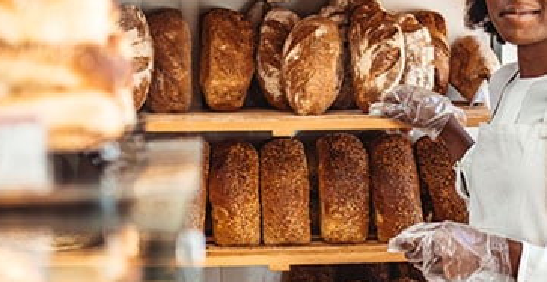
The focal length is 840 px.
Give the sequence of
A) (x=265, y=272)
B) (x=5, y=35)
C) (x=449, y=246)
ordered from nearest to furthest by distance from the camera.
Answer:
1. (x=5, y=35)
2. (x=449, y=246)
3. (x=265, y=272)

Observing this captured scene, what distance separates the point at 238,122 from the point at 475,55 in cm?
81

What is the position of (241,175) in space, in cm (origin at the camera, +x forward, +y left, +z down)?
(244, 9, 10)

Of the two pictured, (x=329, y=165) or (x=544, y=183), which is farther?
(x=329, y=165)

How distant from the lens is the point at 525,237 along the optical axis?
5.27 ft

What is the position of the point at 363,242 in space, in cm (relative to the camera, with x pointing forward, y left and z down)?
(241, -26, 29)

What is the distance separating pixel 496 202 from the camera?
167 centimetres

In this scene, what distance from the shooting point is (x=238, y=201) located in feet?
7.86

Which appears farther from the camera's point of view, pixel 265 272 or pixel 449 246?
pixel 265 272

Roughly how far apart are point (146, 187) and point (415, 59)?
182 centimetres

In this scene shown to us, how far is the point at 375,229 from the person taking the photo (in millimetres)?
2473

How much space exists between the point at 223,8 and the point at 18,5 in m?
1.96

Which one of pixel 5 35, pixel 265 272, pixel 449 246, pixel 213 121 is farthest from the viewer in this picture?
pixel 265 272

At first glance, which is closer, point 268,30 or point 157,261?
point 157,261

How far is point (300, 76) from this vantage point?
234cm

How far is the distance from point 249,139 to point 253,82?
187mm

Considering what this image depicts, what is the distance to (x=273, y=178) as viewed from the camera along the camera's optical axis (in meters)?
2.45

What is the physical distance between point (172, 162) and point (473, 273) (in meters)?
0.99

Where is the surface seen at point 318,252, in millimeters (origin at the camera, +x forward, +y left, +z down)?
(2350, -126, 309)

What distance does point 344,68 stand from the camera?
2447mm

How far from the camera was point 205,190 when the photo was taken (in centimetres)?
245

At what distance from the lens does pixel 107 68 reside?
0.67 m

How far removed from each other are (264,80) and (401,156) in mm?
466
